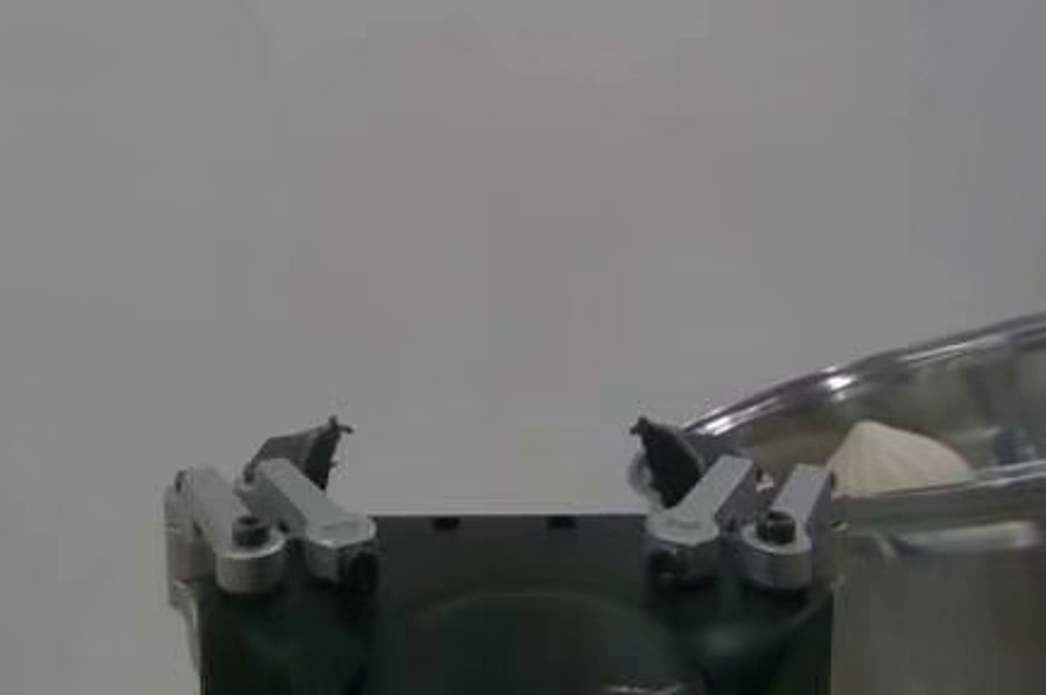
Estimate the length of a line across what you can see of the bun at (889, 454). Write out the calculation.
True size ≈ 5.4 cm
Opposite edges: (827, 464), (946, 446)
Apparent size = √((946 − 827)² + (464 − 446)²) = 120 px
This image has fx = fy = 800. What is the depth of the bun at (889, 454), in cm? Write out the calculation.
Depth = focal length × true size ÷ apparent size = 800 × 5.4 ÷ 120 = 36.0 cm
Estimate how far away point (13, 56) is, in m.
0.599
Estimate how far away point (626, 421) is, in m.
0.650
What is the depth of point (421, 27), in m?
0.660
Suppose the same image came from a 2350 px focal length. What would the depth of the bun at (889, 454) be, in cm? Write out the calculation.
Depth = focal length × true size ÷ apparent size = 2350 × 5.4 ÷ 120 = 105.8 cm
